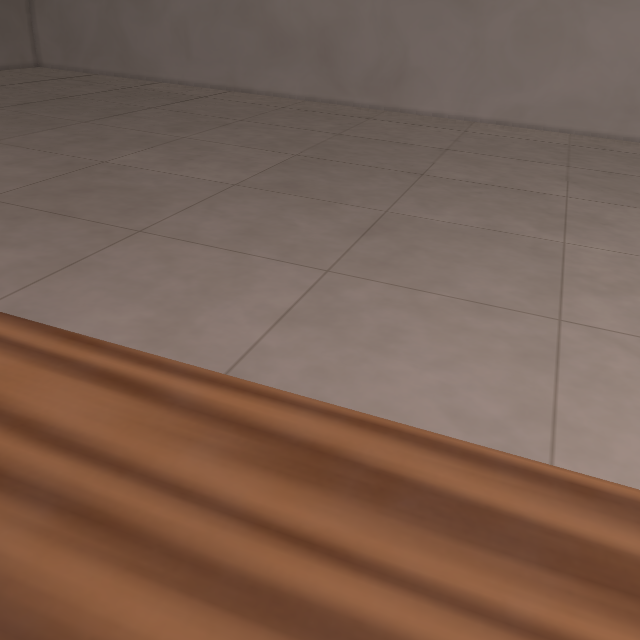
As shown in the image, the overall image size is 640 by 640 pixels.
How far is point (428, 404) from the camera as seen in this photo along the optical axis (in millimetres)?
1111

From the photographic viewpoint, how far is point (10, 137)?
107.99 inches

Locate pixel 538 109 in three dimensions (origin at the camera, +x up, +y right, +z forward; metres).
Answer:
(1.327, 1.378, 3.801)

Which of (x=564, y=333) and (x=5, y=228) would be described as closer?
(x=564, y=333)

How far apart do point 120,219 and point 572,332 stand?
4.411 ft

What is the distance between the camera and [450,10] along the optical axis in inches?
147.41

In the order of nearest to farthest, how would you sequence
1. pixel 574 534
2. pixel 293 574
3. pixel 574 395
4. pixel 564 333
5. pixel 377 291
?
pixel 293 574 → pixel 574 534 → pixel 574 395 → pixel 564 333 → pixel 377 291

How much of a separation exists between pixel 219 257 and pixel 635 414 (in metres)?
1.077

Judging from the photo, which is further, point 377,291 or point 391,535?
point 377,291

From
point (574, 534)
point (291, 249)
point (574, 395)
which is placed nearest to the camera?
point (574, 534)

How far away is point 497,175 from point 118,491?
2.704 metres

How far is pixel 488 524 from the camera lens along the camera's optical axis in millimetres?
247

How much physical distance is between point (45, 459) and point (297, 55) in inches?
172.05

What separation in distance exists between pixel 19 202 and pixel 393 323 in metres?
1.340

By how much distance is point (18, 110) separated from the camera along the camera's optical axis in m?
3.310

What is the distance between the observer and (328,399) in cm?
110.4

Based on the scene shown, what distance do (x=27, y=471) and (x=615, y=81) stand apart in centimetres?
410.8

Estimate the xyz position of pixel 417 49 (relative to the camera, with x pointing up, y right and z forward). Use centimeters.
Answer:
(175.3, 63.2, 390.6)

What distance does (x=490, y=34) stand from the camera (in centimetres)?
372.1

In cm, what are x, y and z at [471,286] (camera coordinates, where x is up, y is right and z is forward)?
(8.9, 40.2, 159.8)

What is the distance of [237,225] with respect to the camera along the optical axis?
1.900m

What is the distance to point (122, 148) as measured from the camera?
2.696m

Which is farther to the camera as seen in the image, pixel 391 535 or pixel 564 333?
pixel 564 333
